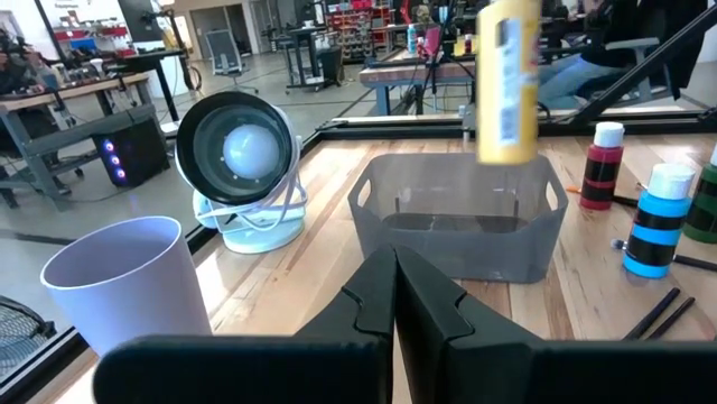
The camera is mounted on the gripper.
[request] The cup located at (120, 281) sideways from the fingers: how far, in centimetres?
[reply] 14.0 centimetres left
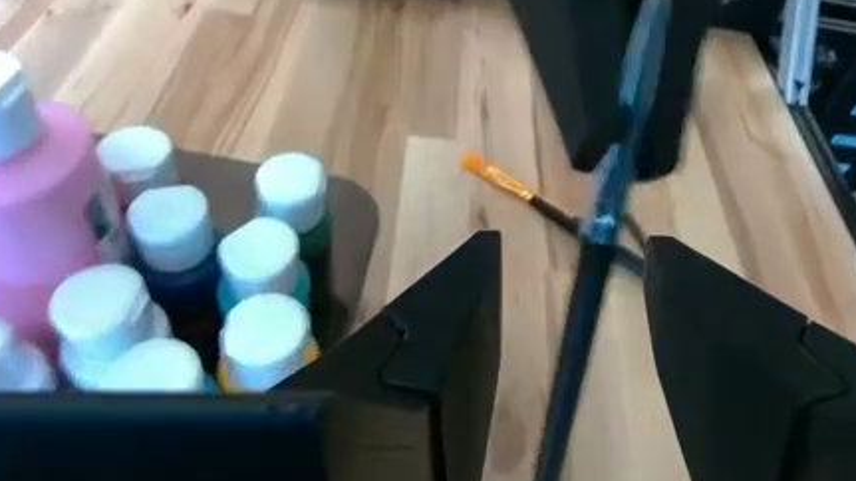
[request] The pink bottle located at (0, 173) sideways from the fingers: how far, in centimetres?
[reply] 16.4 centimetres left
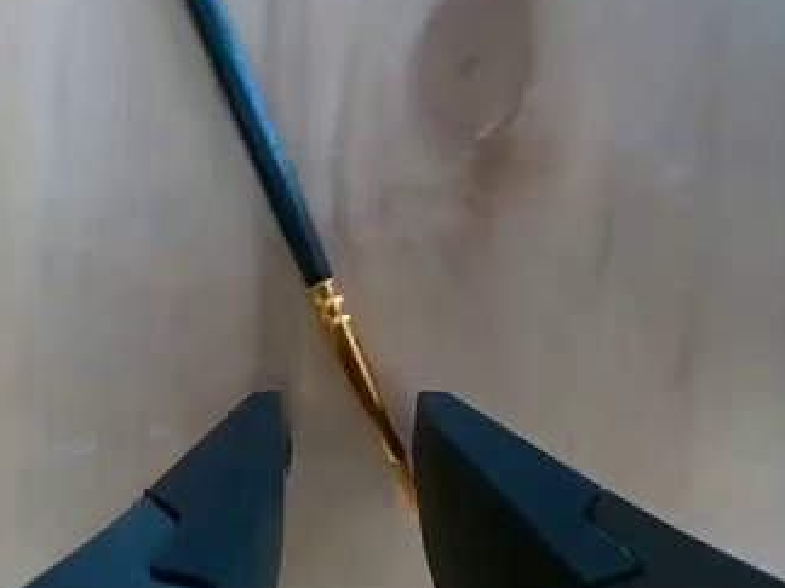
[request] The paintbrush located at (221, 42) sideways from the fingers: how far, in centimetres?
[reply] 1.8 centimetres left
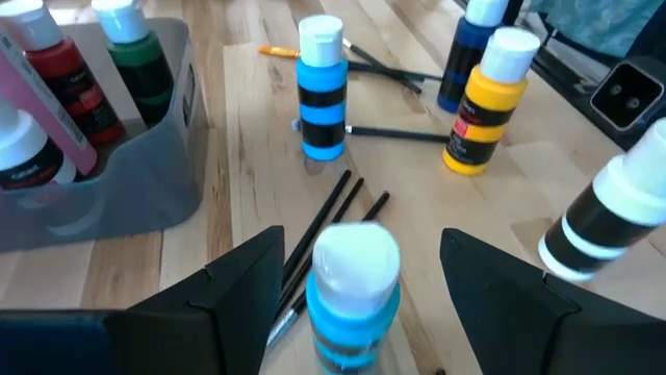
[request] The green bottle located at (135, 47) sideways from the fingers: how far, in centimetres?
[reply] 14.3 centimetres left
